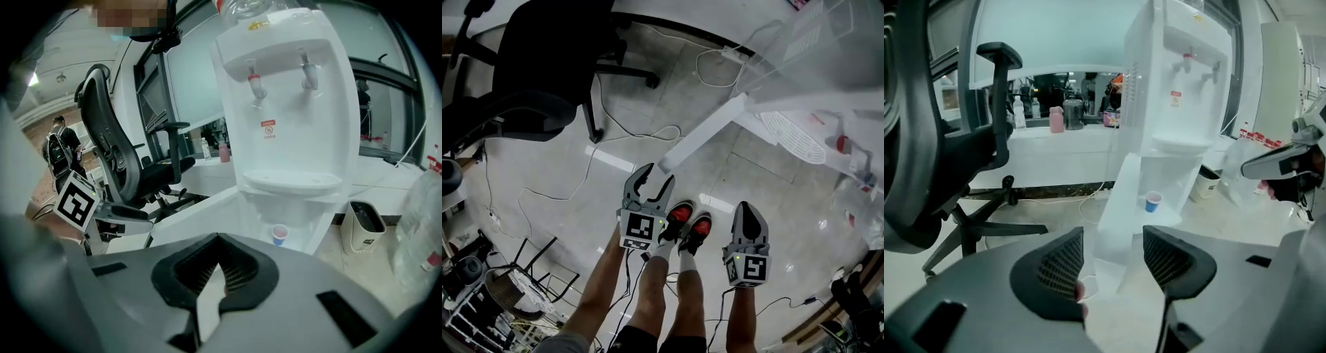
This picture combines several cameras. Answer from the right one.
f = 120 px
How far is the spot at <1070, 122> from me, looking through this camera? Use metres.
approx. 0.667 m
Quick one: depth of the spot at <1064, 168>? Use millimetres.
approx. 642 mm
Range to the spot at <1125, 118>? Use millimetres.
approx. 432 mm
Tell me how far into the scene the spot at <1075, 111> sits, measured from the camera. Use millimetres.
approx. 634 mm
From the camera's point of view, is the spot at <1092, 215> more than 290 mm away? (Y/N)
Y
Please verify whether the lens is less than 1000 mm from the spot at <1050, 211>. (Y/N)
Y
